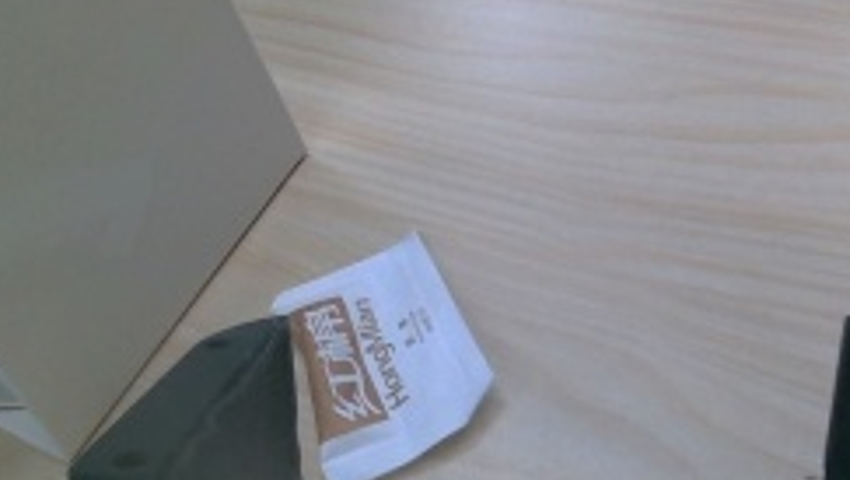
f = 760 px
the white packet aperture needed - 1.8 inches
